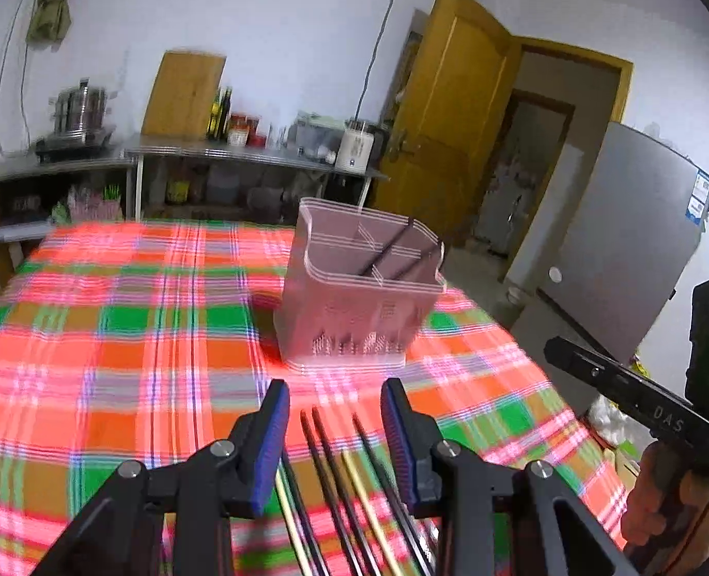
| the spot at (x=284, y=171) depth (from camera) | 1.57 m |
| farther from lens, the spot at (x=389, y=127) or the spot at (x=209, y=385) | the spot at (x=389, y=127) |
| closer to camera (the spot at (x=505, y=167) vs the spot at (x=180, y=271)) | the spot at (x=180, y=271) |
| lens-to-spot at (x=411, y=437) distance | 0.08 m |
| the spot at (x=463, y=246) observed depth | 3.52 m |
